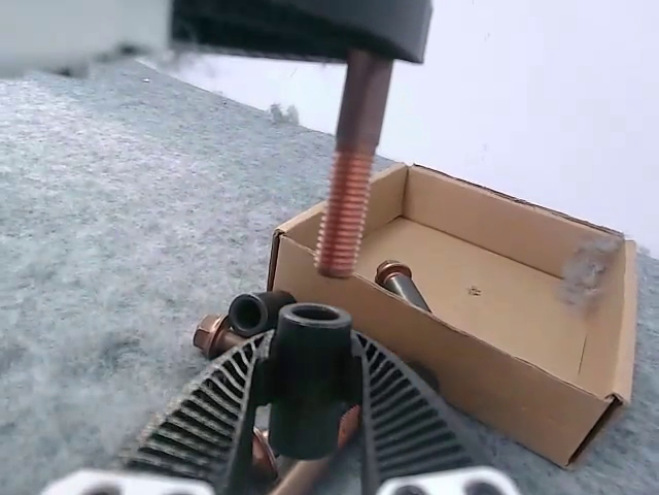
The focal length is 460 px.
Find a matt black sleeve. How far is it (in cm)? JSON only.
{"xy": [310, 387], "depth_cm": 11.4}
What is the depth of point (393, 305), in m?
0.19
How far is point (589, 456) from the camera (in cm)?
18.8
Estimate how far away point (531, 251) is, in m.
0.31
